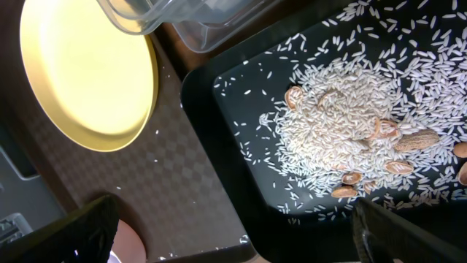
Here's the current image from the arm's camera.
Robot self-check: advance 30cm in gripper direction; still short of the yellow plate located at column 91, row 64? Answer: No.
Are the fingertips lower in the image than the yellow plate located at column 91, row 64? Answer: Yes.
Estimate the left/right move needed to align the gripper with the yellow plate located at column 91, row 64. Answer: 16.0cm to the left.
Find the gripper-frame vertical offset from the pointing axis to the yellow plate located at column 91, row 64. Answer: 2.8cm up.
